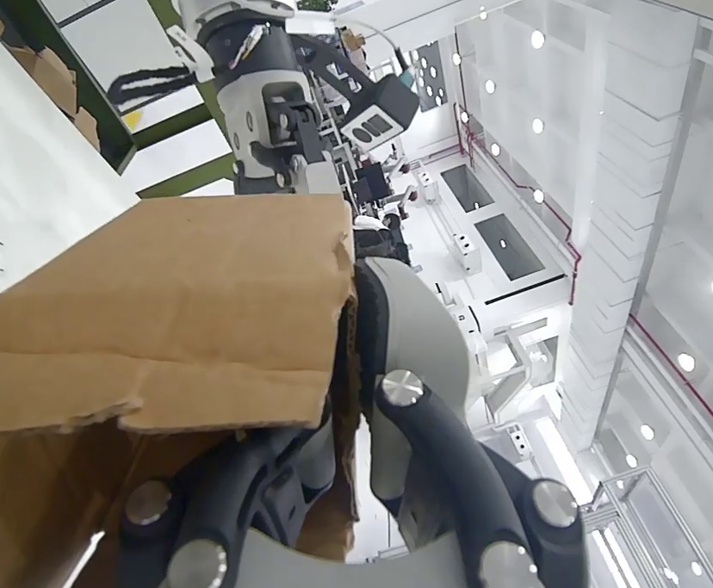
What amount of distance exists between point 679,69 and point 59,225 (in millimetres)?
4389

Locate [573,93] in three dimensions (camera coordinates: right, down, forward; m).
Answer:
(2.486, -2.330, 4.672)

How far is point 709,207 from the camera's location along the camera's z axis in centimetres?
371.7

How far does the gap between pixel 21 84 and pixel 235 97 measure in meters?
0.34

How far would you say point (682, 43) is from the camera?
3.07 meters

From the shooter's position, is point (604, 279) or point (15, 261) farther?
point (604, 279)

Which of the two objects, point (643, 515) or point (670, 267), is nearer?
point (643, 515)

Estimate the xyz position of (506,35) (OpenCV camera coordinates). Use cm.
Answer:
(196.2, -343.7, 536.6)

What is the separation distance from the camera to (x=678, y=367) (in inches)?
192.36

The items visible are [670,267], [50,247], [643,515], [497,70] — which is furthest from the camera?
[497,70]

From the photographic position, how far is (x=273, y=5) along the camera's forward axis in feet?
0.87

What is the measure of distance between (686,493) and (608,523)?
136.21 inches

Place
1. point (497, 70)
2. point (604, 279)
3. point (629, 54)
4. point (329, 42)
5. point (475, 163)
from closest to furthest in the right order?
point (329, 42) → point (629, 54) → point (604, 279) → point (497, 70) → point (475, 163)

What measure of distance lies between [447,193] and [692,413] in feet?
14.61

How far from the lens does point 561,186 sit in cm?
553.5

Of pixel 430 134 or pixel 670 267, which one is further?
pixel 430 134

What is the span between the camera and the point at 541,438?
22.500 ft

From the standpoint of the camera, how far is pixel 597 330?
226.26 inches

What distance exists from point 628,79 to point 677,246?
1.85 meters

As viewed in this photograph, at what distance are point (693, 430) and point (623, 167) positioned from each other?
313.4cm

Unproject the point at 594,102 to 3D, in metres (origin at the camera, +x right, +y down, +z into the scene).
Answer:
(2.498, -2.034, 4.247)

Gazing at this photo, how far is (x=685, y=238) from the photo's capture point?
4.10m

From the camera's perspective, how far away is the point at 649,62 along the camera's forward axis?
3.45 metres
